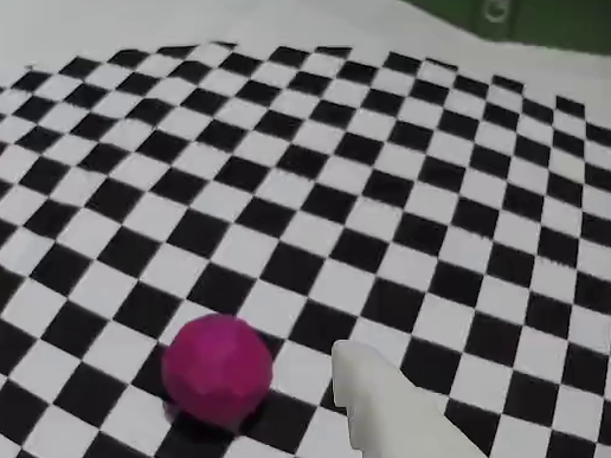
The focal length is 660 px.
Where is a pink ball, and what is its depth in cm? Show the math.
Position in the image: (216, 369)
Edge pixels: (175, 337), (260, 404)
Size in the image = √((260 - 175)² + (404 - 337)²) = 108 px
Physical size ≈ 3.2 cm
Distance = focal length · physical size / size in the image = 660 · 3.2 / 108 = 19.6 cm
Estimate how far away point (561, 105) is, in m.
0.332
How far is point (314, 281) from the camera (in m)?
0.241
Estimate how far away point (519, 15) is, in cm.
35.9
